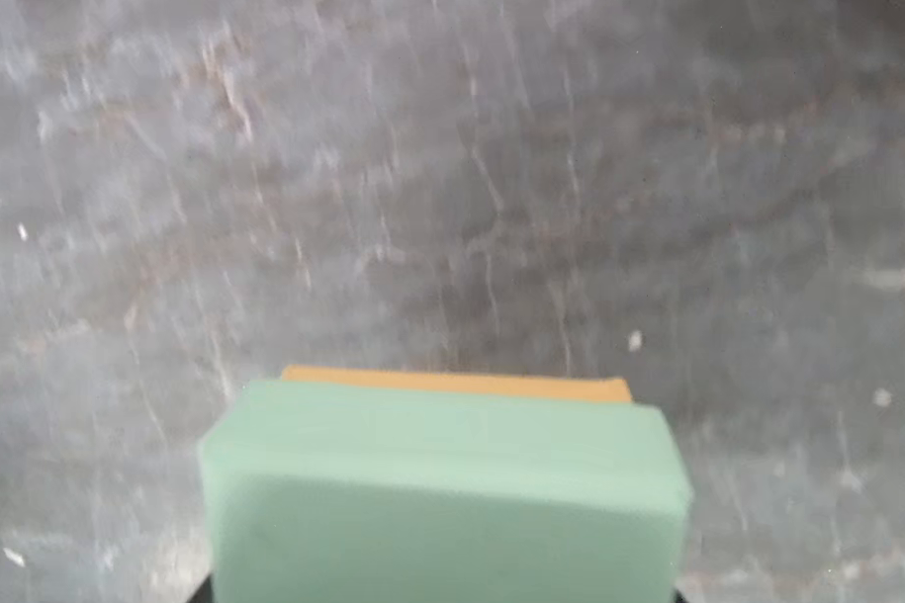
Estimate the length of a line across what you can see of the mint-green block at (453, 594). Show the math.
Physical span ≈ 5.0 cm
Edges: (215, 594), (673, 594)
Apparent span = 673 − 215 = 458 px
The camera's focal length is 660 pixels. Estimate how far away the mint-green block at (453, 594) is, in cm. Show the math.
Depth = focal length × physical span ÷ apparent span = 660 × 5.0 ÷ 458 = 7.2 cm
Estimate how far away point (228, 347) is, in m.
0.15
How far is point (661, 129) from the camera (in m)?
0.13
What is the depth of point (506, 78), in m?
0.14
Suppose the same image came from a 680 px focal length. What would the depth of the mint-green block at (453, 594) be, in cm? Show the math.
Depth = focal length × physical span ÷ apparent span = 680 × 5.0 ÷ 458 = 7.4 cm
